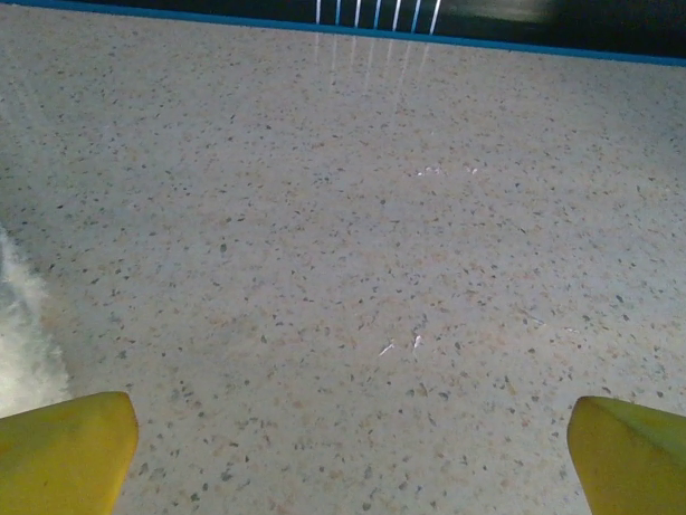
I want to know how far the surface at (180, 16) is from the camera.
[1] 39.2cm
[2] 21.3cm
1
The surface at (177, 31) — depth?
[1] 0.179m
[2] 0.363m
2
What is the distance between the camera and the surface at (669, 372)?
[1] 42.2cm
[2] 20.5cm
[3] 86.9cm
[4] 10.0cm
2
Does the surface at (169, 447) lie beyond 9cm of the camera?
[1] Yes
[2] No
1
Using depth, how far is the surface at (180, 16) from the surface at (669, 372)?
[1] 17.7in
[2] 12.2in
1
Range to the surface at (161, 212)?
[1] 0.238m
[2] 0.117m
1
